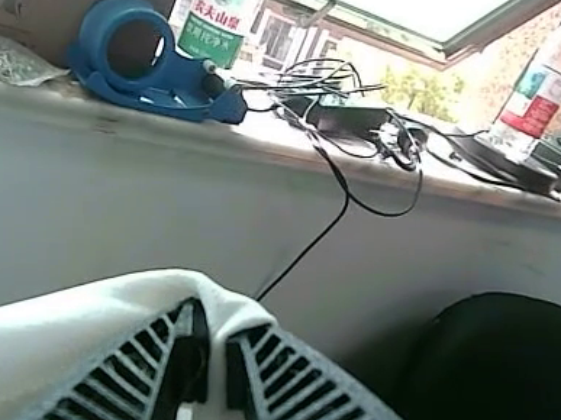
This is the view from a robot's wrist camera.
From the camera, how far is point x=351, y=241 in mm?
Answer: 855 mm
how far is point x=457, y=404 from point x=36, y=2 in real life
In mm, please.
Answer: 792 mm
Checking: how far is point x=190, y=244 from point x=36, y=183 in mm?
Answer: 190 mm
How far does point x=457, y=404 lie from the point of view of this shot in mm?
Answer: 992 mm
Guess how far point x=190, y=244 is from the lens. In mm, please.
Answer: 712 mm
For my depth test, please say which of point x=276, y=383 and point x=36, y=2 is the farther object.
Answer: point x=36, y=2
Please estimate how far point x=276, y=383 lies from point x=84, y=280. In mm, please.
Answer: 589 mm
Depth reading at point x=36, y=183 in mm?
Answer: 578 mm
